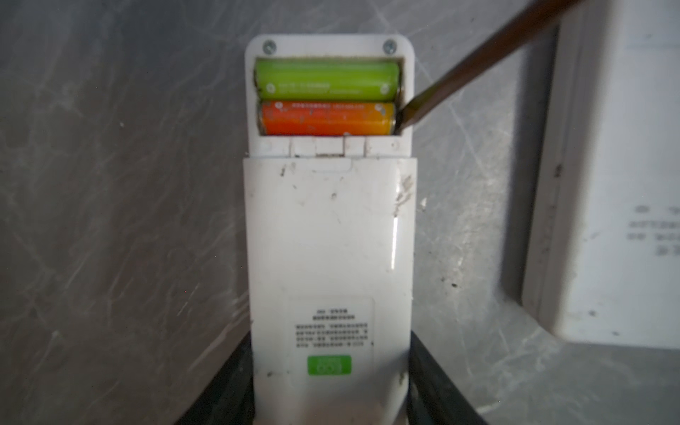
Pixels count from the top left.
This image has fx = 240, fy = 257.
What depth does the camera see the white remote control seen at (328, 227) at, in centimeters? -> The depth is 7.5 centimeters.
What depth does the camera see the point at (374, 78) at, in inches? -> The point at (374, 78) sits about 2.9 inches away.
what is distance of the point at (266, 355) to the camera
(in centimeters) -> The point at (266, 355) sits about 8.0 centimeters away.
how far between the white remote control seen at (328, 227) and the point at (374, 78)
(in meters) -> They're about 0.046 meters apart.
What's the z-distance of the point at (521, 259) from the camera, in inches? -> Depth: 3.5 inches.
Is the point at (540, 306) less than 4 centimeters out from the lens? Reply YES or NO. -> NO
